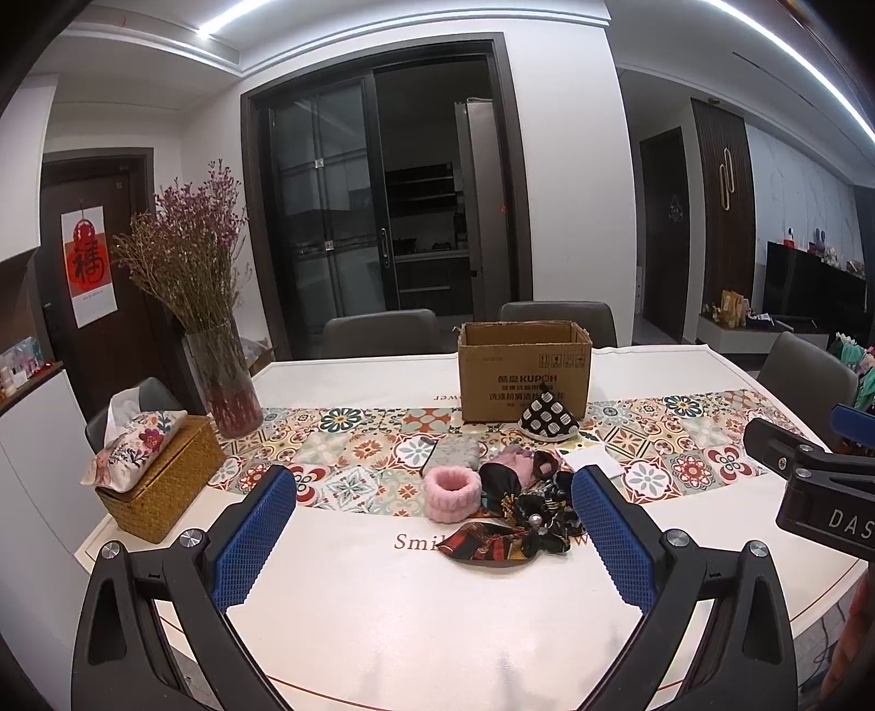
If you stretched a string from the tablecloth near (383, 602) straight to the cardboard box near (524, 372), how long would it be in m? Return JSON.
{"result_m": 0.411}
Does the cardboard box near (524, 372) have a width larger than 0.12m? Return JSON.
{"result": true}
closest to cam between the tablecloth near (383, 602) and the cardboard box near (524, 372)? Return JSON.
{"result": "tablecloth"}
